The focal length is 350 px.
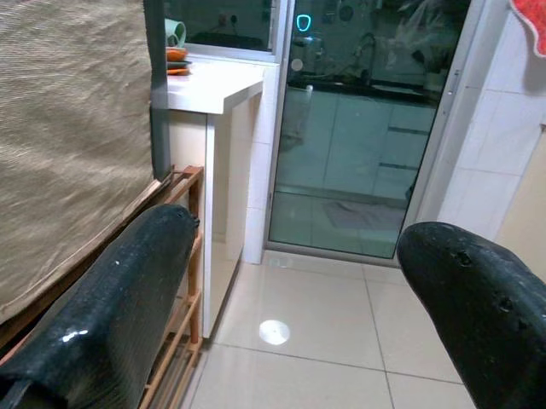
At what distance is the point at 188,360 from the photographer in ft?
3.051

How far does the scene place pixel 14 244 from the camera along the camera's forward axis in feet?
0.969

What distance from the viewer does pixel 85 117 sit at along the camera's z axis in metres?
0.356

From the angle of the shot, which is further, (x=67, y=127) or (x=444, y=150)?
(x=444, y=150)

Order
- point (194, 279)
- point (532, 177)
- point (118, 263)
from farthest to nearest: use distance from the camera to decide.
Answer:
point (532, 177), point (194, 279), point (118, 263)

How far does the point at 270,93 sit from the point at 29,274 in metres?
0.896

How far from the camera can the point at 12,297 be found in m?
0.300

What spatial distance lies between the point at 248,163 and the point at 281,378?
2.129 ft

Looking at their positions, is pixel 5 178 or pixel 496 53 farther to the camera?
pixel 496 53

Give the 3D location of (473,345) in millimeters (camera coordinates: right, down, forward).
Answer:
(43, 31, 74)

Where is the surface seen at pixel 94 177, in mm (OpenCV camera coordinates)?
(-203, -28, 382)

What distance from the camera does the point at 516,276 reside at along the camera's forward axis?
64 millimetres

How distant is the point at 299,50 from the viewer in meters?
1.108

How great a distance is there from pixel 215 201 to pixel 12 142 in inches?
21.72

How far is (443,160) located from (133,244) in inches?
48.47

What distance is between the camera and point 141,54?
0.448 meters

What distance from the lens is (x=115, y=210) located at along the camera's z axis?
0.431 m
